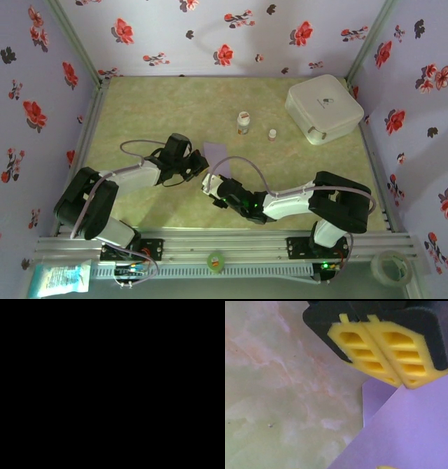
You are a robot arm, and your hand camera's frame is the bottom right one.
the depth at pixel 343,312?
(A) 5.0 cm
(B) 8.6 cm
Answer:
(B) 8.6 cm
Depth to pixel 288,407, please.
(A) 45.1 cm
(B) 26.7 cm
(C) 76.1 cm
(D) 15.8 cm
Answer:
(D) 15.8 cm
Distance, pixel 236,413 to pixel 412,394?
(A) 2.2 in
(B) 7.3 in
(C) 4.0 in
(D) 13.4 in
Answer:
(C) 4.0 in
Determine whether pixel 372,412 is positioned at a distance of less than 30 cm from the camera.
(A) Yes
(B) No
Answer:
(A) Yes
